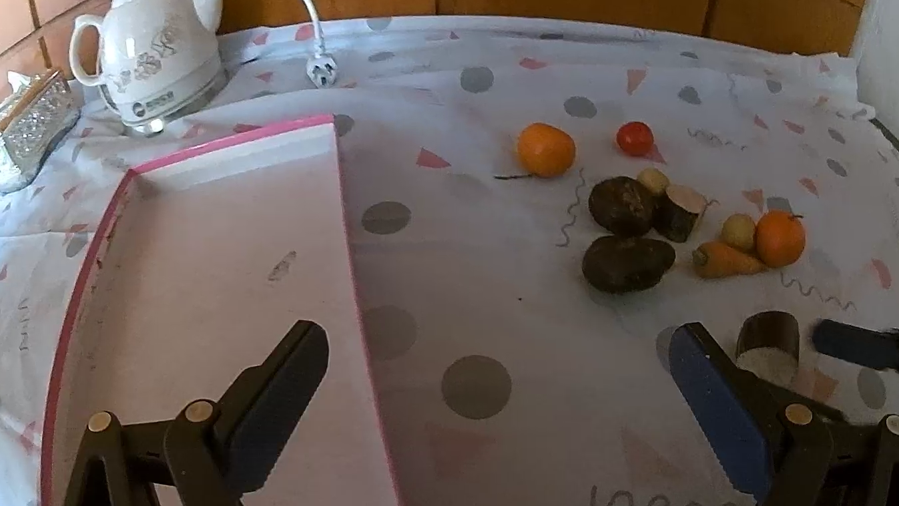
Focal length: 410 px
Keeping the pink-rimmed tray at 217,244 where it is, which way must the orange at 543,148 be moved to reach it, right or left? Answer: Left.
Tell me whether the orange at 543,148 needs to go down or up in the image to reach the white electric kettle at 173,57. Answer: Up.
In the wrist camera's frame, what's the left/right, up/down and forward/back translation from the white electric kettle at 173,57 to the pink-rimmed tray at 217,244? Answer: Right: 156 millimetres, then down: 175 millimetres, then back: 88 millimetres.
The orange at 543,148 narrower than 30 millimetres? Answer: Nope.
